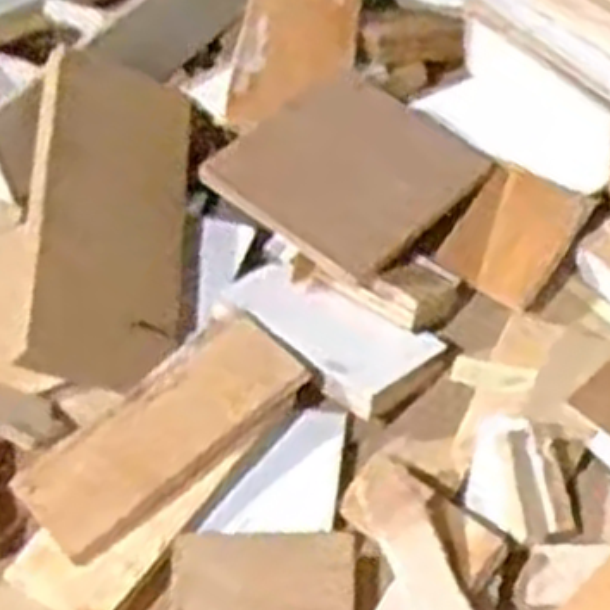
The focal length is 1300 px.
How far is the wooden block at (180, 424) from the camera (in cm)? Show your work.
Edges: (39, 529), (280, 343)
Physical size ≈ 13.3 cm
Size in pixels = √((280 − 39)² + (529 − 343)²) = 304 px
Distance from the camera = focal length × physical size ÷ size in pixels = 1300 × 13.3 ÷ 304 = 56.9 cm
